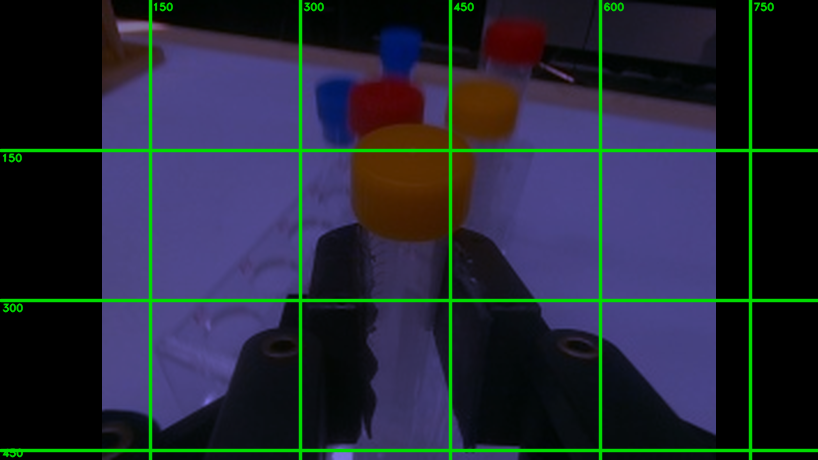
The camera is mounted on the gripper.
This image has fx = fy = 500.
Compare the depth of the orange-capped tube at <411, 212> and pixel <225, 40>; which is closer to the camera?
the orange-capped tube at <411, 212>
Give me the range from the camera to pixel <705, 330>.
252 millimeters
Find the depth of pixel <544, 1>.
1610 millimeters
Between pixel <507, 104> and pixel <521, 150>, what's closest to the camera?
pixel <507, 104>
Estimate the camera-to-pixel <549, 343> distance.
74 millimeters
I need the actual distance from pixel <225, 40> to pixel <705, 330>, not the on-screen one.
562 millimeters
